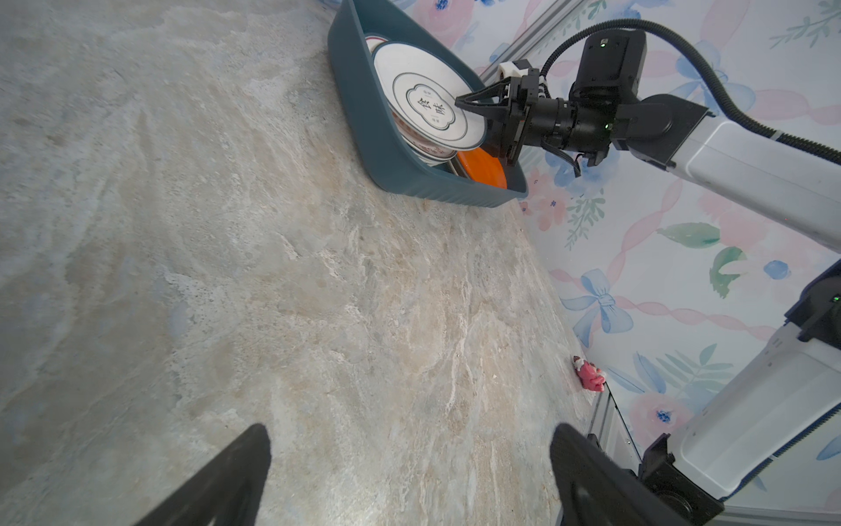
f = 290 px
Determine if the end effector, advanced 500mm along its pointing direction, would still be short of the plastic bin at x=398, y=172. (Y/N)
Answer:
N
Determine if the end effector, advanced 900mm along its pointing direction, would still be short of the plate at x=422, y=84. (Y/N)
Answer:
N
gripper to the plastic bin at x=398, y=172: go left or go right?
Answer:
left
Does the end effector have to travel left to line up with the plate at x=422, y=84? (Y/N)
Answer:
N
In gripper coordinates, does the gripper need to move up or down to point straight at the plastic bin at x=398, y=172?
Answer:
up
